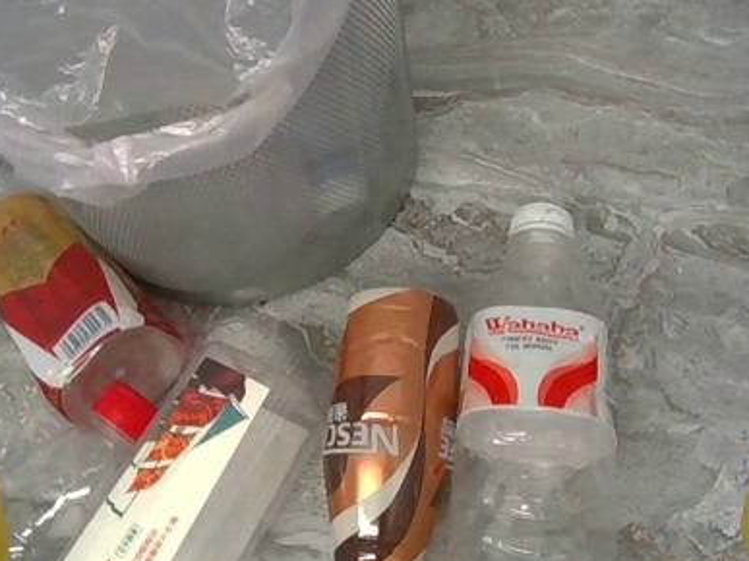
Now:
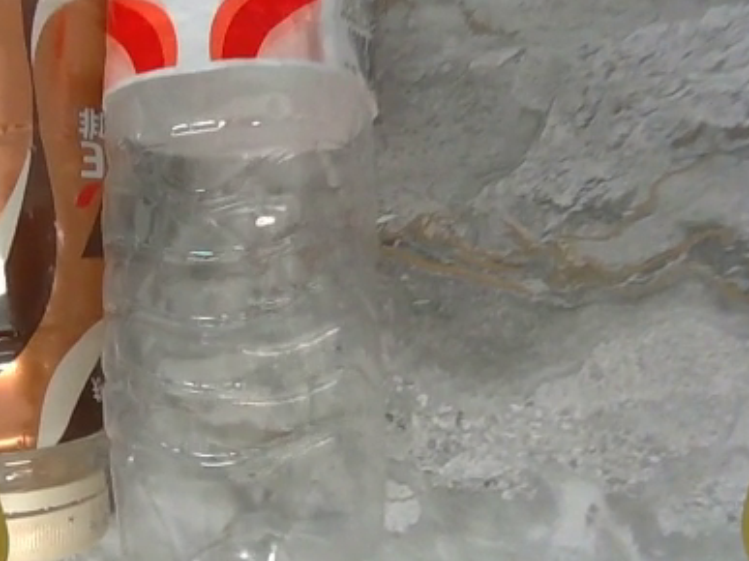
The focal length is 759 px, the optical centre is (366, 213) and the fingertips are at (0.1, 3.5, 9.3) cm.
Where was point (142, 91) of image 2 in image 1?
[494, 415]
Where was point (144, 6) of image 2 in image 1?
[498, 368]
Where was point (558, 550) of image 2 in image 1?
out of view
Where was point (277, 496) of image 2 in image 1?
out of view
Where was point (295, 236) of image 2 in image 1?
[562, 519]
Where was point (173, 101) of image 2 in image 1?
[513, 424]
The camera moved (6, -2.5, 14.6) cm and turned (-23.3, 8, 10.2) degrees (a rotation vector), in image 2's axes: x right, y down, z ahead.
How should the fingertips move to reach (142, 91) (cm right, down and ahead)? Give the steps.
In image 1: (494, 415)
Lens distortion: small
Corrected for the turn = (494, 415) rotated by (23.3, -8, -10.2) degrees = (390, 86)
Shift in x = 390 - 142 = 248 px
Pixels from centre = 390 - 366 = 24 px
Depth = (focal length × move right - pixels from centre × move ahead) / shift = (759 × 6 - 24 × 14.6) / 248 = (4554 - 350.4) / 248 = 4203.6 / 248 = 17.0 cm
Right of the camera = (x - centre x) × depth / focal length = (142 - 366) × 17.0 / 759 = -5.0 cm
Down from the camera = (y - centre y) × depth / focal length = (91 - 213) × 17.0 / 759 = -2.7 cm
Offset = (right, down, depth) - fingertips = (-5.0, -2.7, 17.0) - (0.1, 3.5, 9.3) = (-5.1, -6.2, 7.7) cm
Between the fingers? no
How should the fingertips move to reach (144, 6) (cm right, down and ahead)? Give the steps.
In image 1: (498, 368)
Lens distortion: small
Corrected for the turn = (498, 368) rotated by (23.3, -8, -10.2) degrees = (388, 40)
Shift in x = 388 - 144 = 244 px
Pixels from centre = 388 - 366 = 22 px
Depth = (focal length × move right - pixels from centre × move ahead) / shift = (759 × 6 - 22 × 14.6) / 244 = (4554 - 321.2) / 244 = 4232.8 / 244 = 17.3 cm
Right of the camera = (x - centre x) × depth / focal length = (144 - 366) × 17.3 / 759 = -5.1 cm
Down from the camera = (y - centre y) × depth / focal length = (6 - 213) × 17.3 / 759 = -4.7 cm
Offset = (right, down, depth) - fingertips = (-5.1, -4.7, 17.3) - (0.1, 3.5, 9.3) = (-5.2, -8.2, 8.0) cm
Between the fingers? no
